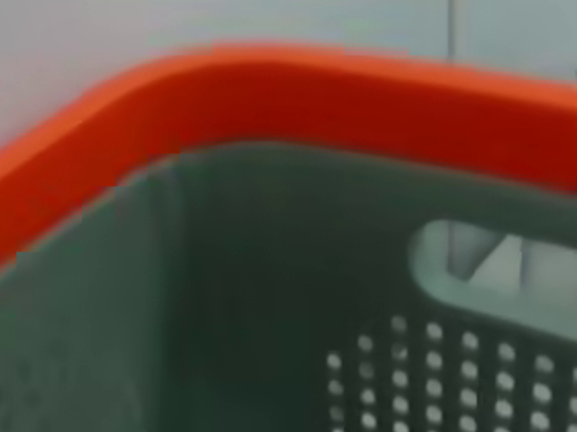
Q1. Tell me the distance from the camera to the spot at pixel column 11, row 50.
A1. 29.7 centimetres.

Q2. what depth is the spot at pixel column 445, row 234 at
A2. 32.6 centimetres.

Q3. I want to know how far the spot at pixel column 416, row 113 is from the camera.
A3. 30.3 centimetres.

Q4. What is the distance between the camera and the spot at pixel column 379, row 367?
A4. 35.4 centimetres.

Q5. Can you tell how far the spot at pixel column 68, row 271 is from the camera?
A5. 31.0 centimetres.

Q6. depth of the spot at pixel column 395, row 177
A6. 31.4 centimetres.

